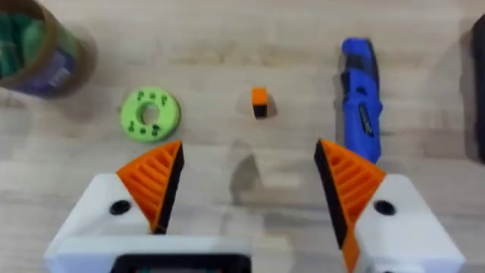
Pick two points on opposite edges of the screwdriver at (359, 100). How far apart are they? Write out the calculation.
Real span ≈ 4.9 cm
Opposite edges: (343, 101), (379, 99)
Span in pixels = √((379 - 343)² + (101 - 99)²) = 36 px
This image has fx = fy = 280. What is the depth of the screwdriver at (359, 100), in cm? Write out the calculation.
Depth = focal length × real span / span in pixels = 280 × 4.9 / 36 = 38.1 cm
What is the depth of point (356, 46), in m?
0.414
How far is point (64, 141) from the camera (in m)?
0.452
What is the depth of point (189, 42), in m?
0.470
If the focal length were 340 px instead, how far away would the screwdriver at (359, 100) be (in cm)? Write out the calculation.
Depth = focal length × real span / span in pixels = 340 × 4.9 / 36 = 46.3 cm
